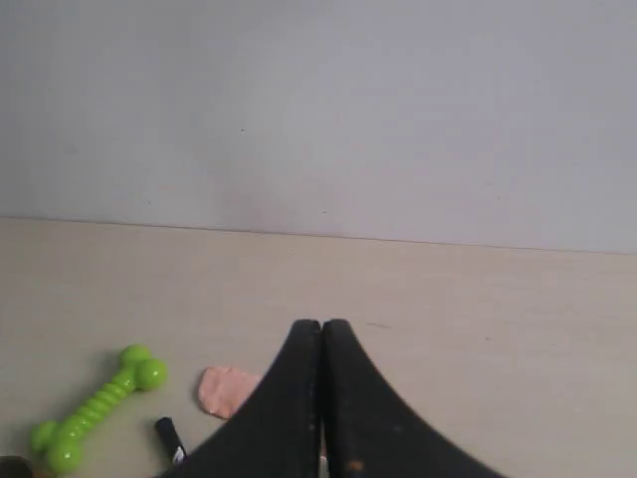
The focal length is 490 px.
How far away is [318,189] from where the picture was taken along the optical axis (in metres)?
0.621

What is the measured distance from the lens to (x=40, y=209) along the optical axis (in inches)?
29.05

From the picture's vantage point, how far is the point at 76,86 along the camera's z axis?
58.0cm

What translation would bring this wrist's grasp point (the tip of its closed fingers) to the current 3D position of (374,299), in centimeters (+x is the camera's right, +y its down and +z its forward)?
(6.8, 6.2, 47.0)

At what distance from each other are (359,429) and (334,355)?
2.5 cm

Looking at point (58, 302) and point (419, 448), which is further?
point (58, 302)

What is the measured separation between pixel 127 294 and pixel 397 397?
0.597 m

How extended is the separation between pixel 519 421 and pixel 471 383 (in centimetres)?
5.3

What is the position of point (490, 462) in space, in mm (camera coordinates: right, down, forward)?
(154, 216, 441)

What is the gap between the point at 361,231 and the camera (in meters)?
0.657

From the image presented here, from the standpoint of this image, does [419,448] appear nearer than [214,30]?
Yes

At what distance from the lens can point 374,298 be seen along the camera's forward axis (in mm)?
591

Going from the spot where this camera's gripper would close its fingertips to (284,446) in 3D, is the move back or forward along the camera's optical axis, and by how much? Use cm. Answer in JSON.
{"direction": "back", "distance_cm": 5.3}

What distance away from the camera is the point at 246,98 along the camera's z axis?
21.67 inches

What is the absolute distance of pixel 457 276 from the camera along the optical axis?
0.611 metres

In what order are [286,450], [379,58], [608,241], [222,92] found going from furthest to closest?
1. [608,241]
2. [222,92]
3. [379,58]
4. [286,450]

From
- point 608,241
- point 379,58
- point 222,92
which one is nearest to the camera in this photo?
point 379,58

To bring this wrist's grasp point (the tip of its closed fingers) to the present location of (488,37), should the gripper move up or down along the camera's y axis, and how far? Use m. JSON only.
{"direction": "up", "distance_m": 0.204}

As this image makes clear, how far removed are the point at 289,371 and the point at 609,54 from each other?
1.607ft

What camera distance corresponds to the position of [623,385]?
0.487 metres

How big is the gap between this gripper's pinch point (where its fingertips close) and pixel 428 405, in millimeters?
408

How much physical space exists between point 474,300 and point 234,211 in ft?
1.082

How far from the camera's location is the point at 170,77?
551 millimetres

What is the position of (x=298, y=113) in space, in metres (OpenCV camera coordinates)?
(-0.021, -0.120, 0.551)

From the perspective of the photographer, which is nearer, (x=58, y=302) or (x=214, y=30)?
(x=214, y=30)

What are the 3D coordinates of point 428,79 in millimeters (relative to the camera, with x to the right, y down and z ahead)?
(113, -143, 500)
